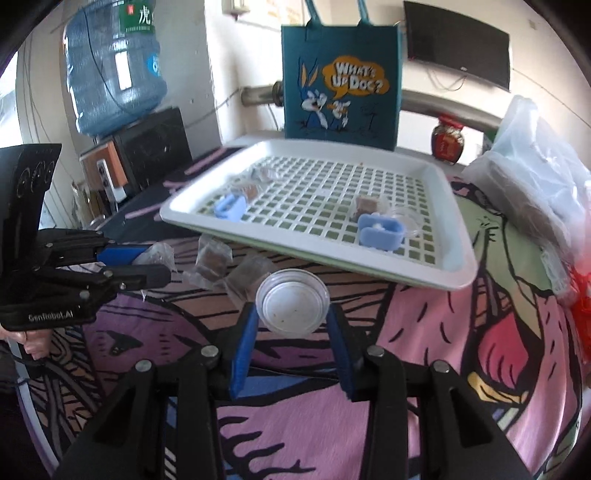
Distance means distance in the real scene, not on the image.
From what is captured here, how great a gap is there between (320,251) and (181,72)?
0.62 metres

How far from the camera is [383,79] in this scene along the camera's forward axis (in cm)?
32.8

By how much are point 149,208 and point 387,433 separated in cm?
37.4

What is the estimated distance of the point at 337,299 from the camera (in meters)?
0.17

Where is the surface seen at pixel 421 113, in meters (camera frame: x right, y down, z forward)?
(0.313, -0.329, 0.412)

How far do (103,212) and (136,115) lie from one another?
1.092ft

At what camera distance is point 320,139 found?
1.538 feet

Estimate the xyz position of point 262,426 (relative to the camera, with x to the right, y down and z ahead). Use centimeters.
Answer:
(-1.8, 10.4, 10.2)

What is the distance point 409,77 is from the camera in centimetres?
100.4

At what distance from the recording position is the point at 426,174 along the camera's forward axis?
289 millimetres

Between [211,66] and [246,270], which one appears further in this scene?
[211,66]

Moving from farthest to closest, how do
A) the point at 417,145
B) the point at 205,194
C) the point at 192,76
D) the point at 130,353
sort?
1. the point at 417,145
2. the point at 192,76
3. the point at 205,194
4. the point at 130,353

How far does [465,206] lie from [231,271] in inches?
12.77

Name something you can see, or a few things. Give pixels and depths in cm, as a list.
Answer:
- flimsy plastic cup (293, 301): 12.4 cm

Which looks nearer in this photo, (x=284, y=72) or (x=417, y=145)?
(x=284, y=72)

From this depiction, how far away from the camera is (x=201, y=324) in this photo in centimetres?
15.8

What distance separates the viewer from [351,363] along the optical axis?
7.3 centimetres

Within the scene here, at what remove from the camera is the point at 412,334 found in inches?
5.48
